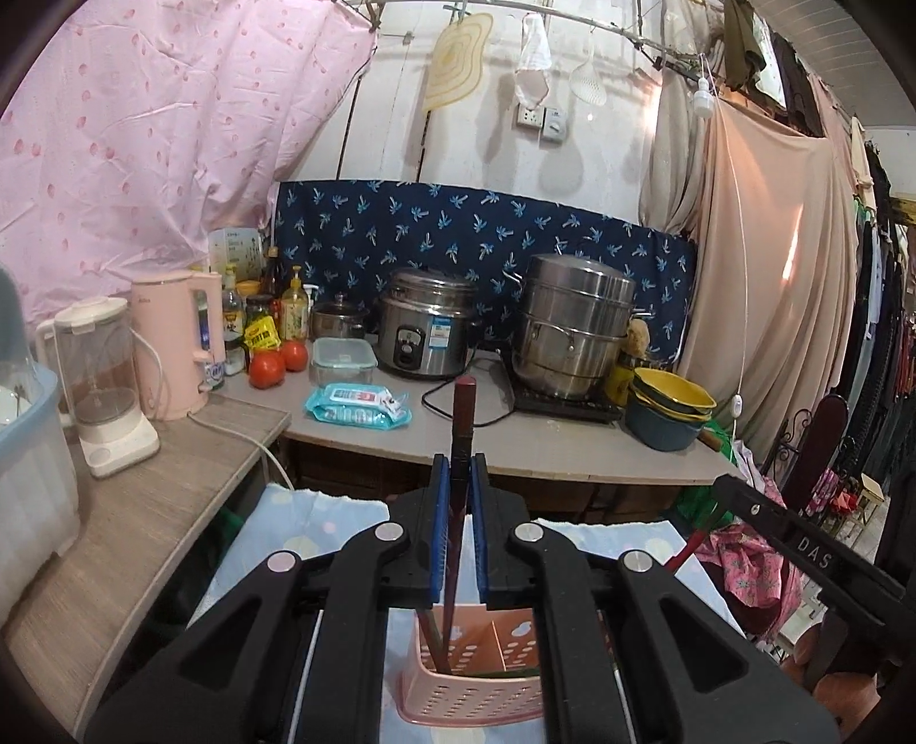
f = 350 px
(1) Moving the blue dotted cloth @ (310, 523) away from the photo's centre by pulling: which side is the puller on, right or left?
Solution: Left
(2) Which side edge of the frame is the blue dotted cloth @ (310, 523) farthest from: left or right?
Solution: Right
